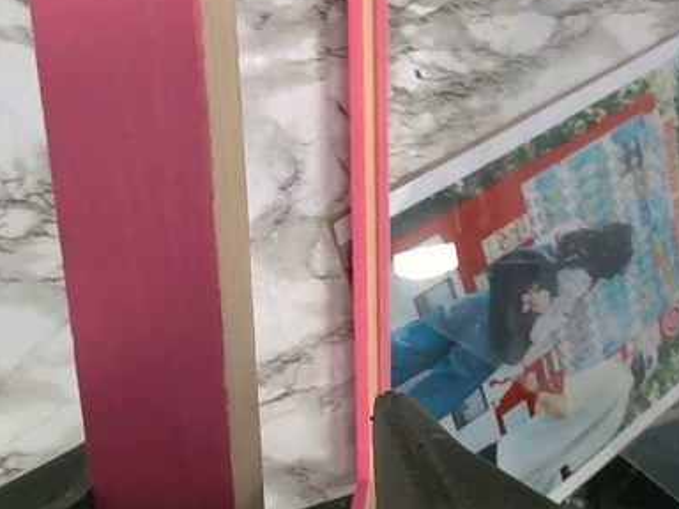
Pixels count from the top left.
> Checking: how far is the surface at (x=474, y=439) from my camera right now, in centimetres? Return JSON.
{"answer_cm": 48.8}
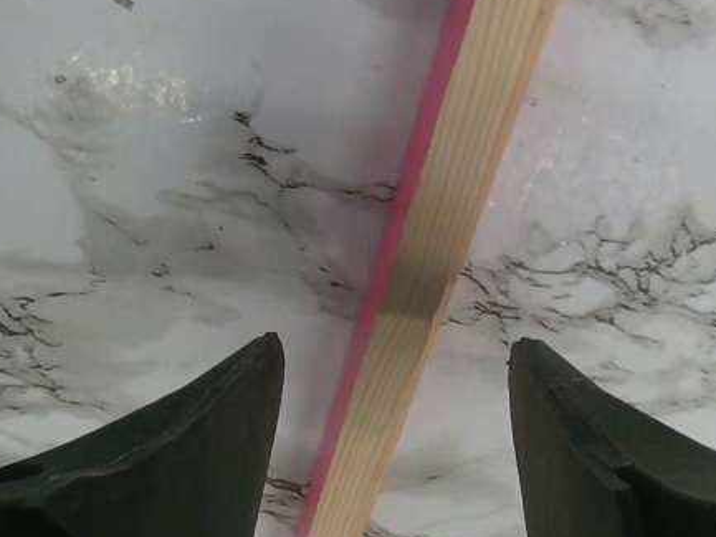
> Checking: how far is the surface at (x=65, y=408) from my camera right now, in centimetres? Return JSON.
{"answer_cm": 19.2}
